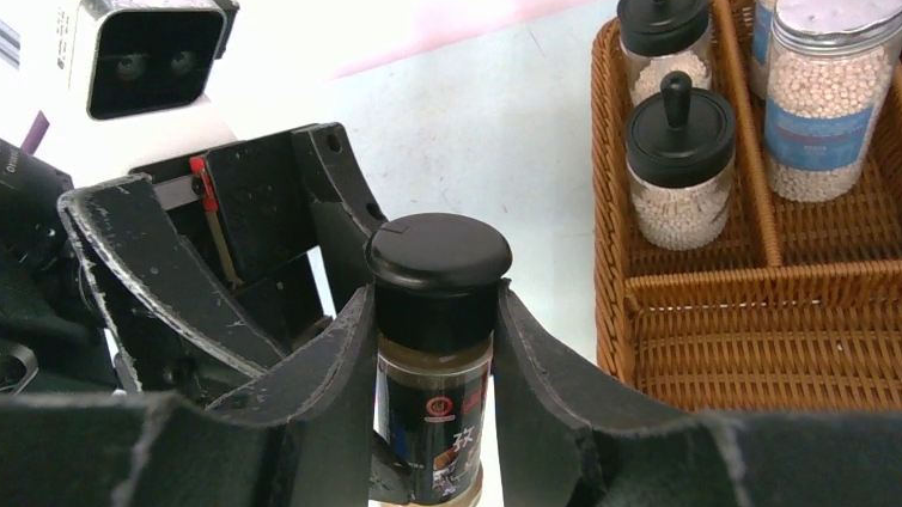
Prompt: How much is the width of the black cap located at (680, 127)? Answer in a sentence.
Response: The width of the black cap located at (680, 127) is 2.5 inches.

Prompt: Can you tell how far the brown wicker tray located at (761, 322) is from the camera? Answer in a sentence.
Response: The estimated depth of the brown wicker tray located at (761, 322) from the camera is 13.2 inches.

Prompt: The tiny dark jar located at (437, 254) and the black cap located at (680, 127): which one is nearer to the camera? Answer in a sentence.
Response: Weighing the tiny dark jar located at (437, 254) against the black cap located at (680, 127) for camera distance, the nearer is the tiny dark jar.

